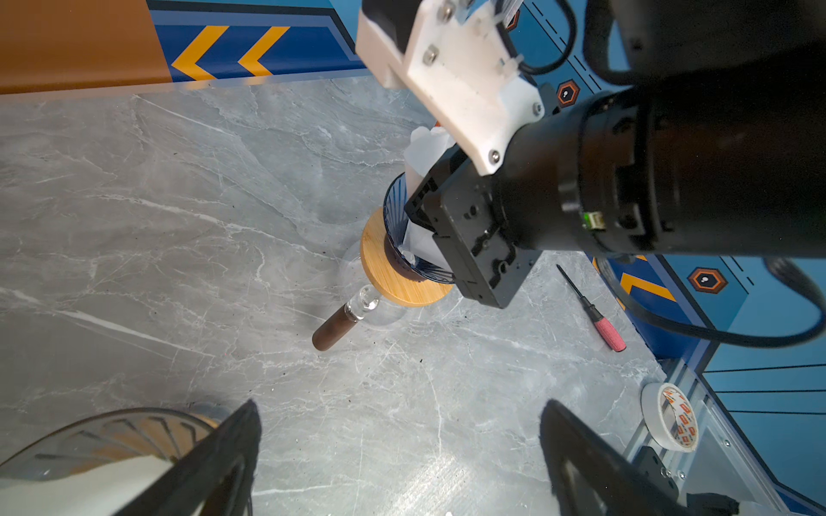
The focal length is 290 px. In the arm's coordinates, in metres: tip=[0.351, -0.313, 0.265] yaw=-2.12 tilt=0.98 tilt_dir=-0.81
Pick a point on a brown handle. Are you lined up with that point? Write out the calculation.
Brown handle: at (330, 332)
Where the gripper would land if lowered straight down: (311, 412)
Offset right in the image ≈ 0.002 m
Offset up in the image ≈ 0.064 m
Image right, in the arm's axes = (cos(yaw), sin(yaw)) = (cos(-2.12), sin(-2.12)) = (-0.522, -0.853)
Image up, in the arm's axes = (-sin(yaw), cos(yaw)) = (0.853, -0.522)
Move = offset right × image right + offset up × image up = 0.002 × (-0.522, -0.853) + 0.064 × (0.853, -0.522) = (0.054, -0.035) m
New position = tip + move = (0.351, -0.313) + (0.054, -0.035) = (0.405, -0.348) m
Distance to move = √(0.054² + (-0.035)²) = 0.064 m
Lined up (within 0.02 m)? 0.064 ≥ 0.02, so no
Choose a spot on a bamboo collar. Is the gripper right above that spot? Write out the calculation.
Bamboo collar: at (380, 263)
Where the gripper would land if lowered straight down: (311, 412)
Offset right in the image ≈ 0.030 m
Offset up in the image ≈ 0.110 m
Image right, in the arm's axes = (cos(yaw), sin(yaw)) = (cos(-2.12), sin(-2.12)) = (-0.522, -0.853)
Image up, in the arm's axes = (-sin(yaw), cos(yaw)) = (0.853, -0.522)
Move = offset right × image right + offset up × image up = 0.030 × (-0.522, -0.853) + 0.110 × (0.853, -0.522) = (0.078, -0.083) m
New position = tip + move = (0.351, -0.313) + (0.078, -0.083) = (0.429, -0.396) m
Distance to move = √(0.078² + (-0.083)²) = 0.114 m
Lined up (within 0.02 m)? 0.114 ≥ 0.02, so no
